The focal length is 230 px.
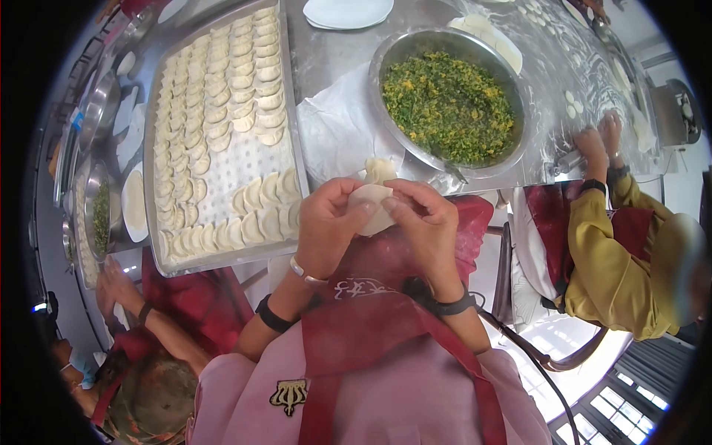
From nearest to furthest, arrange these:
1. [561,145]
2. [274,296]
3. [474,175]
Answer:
[274,296] < [474,175] < [561,145]

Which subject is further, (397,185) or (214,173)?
(214,173)

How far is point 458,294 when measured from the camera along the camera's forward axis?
26.9 cm

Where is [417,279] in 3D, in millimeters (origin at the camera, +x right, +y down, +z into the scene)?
(68, 85, 331)

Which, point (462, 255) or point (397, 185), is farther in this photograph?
point (462, 255)

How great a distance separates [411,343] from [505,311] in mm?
610

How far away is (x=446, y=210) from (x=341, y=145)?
0.210 meters

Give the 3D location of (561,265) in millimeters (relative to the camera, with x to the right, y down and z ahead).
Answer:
(465, 106, 413)

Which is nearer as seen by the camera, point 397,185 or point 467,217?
point 397,185

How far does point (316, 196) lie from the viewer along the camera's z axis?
0.248m

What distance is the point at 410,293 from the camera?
326 mm

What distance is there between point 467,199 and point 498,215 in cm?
61.9

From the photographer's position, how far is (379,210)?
0.282 meters

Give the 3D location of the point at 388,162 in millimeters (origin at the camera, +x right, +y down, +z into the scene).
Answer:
(28, -99, 369)

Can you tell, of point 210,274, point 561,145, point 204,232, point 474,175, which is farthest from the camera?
point 210,274

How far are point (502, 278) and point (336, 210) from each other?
0.598m

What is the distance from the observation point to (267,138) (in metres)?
0.339

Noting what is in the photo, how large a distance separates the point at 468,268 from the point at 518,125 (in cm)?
30.8

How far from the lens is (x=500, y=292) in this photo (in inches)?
24.85

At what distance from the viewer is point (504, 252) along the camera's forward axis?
617mm

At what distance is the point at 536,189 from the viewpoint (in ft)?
1.592

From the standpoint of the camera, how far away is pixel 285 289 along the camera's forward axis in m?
0.249

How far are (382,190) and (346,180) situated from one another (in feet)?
0.143
